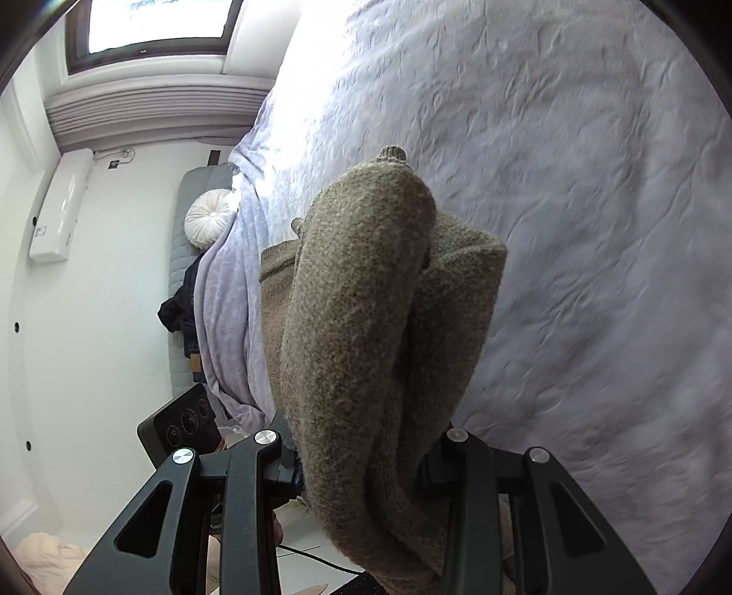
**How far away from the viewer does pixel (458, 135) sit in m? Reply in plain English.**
I'd say 0.207 m.

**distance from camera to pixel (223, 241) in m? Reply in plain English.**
About 1.196 m.

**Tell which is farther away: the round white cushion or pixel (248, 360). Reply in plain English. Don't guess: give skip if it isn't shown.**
That's the round white cushion.

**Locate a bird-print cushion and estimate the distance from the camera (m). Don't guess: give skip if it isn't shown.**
skip

